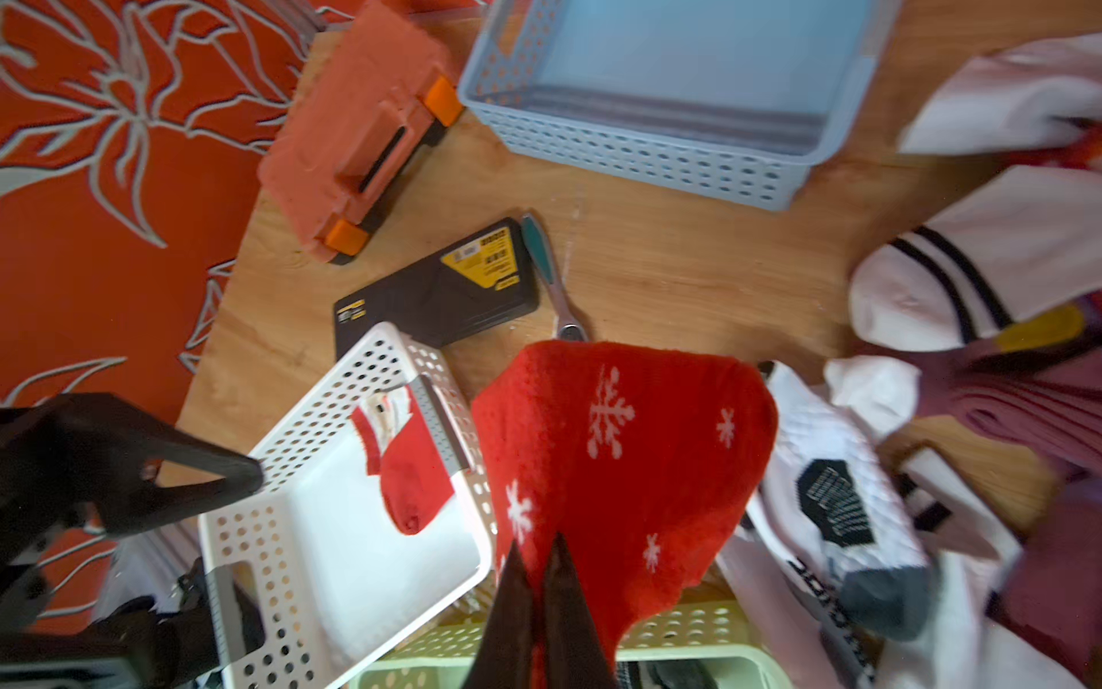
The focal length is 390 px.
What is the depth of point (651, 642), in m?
0.227
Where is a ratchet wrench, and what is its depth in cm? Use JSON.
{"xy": [548, 274], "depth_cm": 36.7}
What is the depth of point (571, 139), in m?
0.323
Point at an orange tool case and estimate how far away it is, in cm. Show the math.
Location: (351, 131)
Edge pixels: (291, 225), (429, 35)
Size in the image = √((429 - 291)² + (225 - 35)²) = 235 px
Physical size ≈ 26.0 cm
Depth = focal length × physical size / size in the image = 390 × 26.0 / 235 = 43.1 cm
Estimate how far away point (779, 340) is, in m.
0.286
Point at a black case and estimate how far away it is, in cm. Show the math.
Location: (438, 291)
Edge pixels: (416, 262), (448, 344)
Size in the image = √((448 - 416)² + (344 - 262)²) = 88 px
Physical size ≈ 9.4 cm
Depth = focal length × physical size / size in the image = 390 × 9.4 / 88 = 41.7 cm
